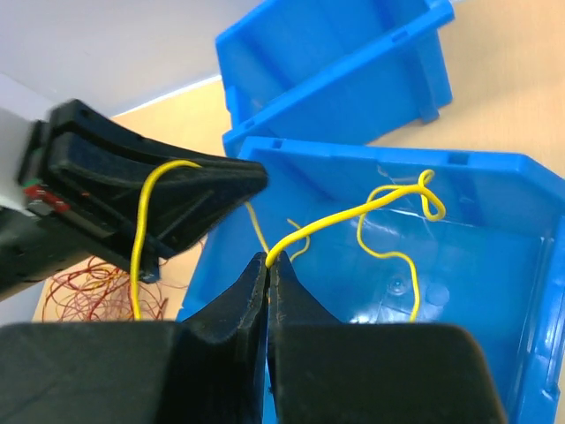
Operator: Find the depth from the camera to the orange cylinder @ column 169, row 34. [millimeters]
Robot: No orange cylinder in view, so I can't say.
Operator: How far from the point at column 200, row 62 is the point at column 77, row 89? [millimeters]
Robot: Best guess: 295 millimetres.
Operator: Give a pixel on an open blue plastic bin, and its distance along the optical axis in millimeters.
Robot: column 494, row 203, 223 millimetres
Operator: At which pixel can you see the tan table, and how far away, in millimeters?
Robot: column 521, row 53, 305 millimetres
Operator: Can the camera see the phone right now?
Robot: No
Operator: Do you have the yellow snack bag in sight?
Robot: No
